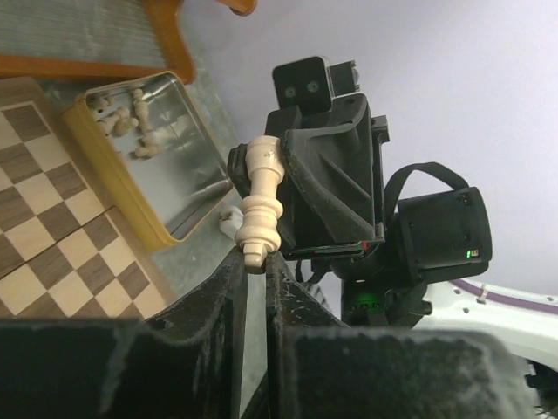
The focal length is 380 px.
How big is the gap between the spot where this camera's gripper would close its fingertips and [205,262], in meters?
0.397

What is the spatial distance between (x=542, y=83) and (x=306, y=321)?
67.8cm

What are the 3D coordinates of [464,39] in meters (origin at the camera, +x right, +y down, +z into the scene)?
(0.293, -0.268, 0.596)

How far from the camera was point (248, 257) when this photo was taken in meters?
0.130

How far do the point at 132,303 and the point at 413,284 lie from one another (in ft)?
0.872

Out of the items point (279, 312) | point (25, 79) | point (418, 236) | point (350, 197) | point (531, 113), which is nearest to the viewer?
point (279, 312)

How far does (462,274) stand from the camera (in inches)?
11.07

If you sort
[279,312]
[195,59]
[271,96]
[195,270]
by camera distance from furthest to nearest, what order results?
[271,96]
[195,59]
[195,270]
[279,312]

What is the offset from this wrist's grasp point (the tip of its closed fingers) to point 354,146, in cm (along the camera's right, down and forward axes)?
(5.1, -5.5, 6.8)

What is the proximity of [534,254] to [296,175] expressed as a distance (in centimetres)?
68.0

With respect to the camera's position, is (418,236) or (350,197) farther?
(418,236)

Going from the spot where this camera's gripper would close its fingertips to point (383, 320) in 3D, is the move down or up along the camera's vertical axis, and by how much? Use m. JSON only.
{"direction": "down", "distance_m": 0.076}

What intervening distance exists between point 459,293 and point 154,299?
304mm

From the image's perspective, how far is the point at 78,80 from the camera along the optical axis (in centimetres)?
43.4

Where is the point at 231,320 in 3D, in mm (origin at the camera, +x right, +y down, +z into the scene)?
(-10, 23, 79)

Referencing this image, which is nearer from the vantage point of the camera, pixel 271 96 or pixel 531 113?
pixel 531 113

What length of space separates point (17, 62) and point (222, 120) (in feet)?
1.244

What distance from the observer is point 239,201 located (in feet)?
2.167

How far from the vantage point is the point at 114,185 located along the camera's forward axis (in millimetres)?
385

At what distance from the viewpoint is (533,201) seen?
0.636 metres

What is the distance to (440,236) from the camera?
0.273 metres

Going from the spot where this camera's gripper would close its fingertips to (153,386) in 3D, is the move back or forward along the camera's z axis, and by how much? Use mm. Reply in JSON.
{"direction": "back", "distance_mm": 112}

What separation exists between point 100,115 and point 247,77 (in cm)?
36.6

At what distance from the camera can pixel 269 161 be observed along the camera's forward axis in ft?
0.490

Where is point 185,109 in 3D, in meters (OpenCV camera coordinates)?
(-0.133, -0.142, 0.534)

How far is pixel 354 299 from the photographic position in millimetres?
324

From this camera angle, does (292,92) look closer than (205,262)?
Yes
